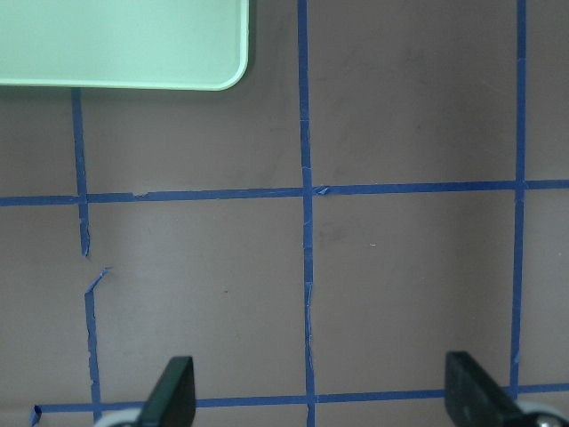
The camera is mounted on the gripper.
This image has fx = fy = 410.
The depth at point 474,343 is 47.6 centimetres.
The range from the camera to point 240,267 is 46.0 centimetres.
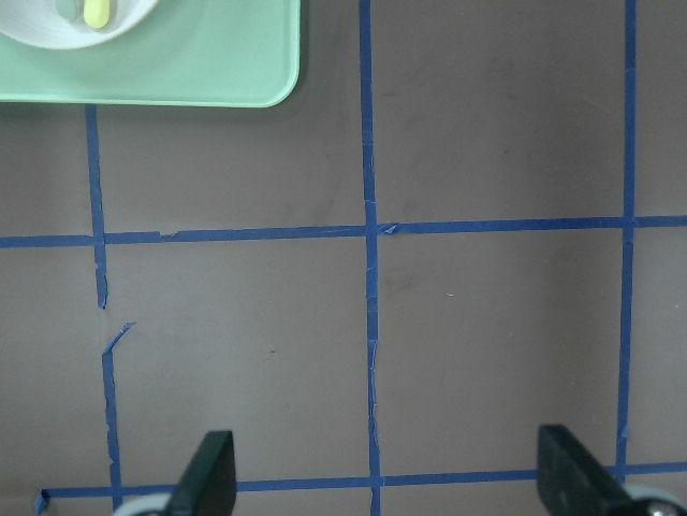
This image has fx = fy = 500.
The depth at point 506,259 is 45.8 centimetres.
The range from the camera to point 634,393 is 47.5 centimetres.
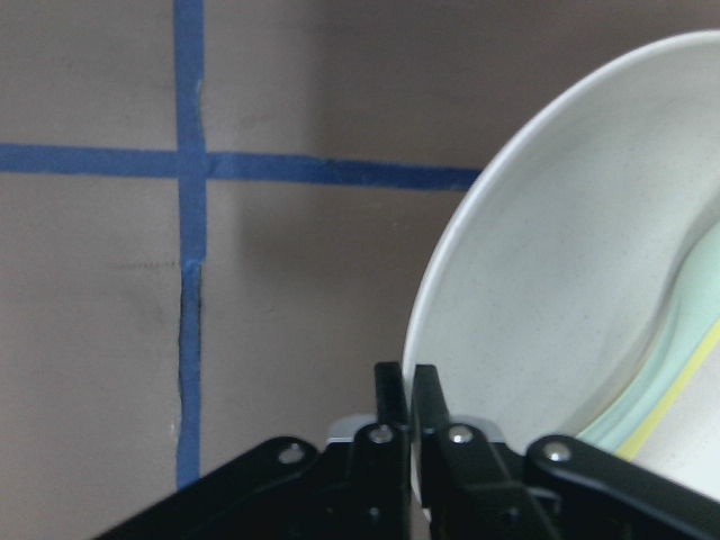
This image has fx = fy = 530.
The depth at point 397,524 is 8.7 centimetres.
The range from the camera to point 243,389 is 22.8 centimetres.
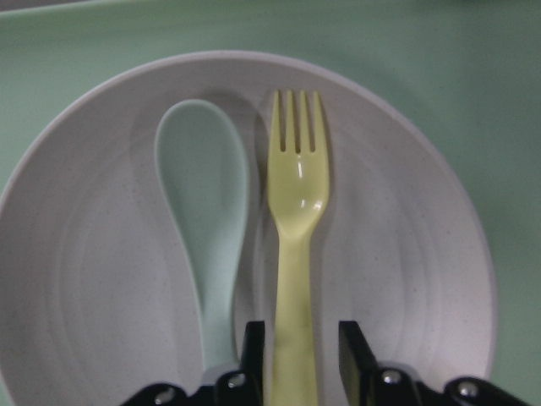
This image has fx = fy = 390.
The depth at point 517,361 is 16.9 centimetres.
The range from the camera to point 248,96 is 15.6 centimetres.
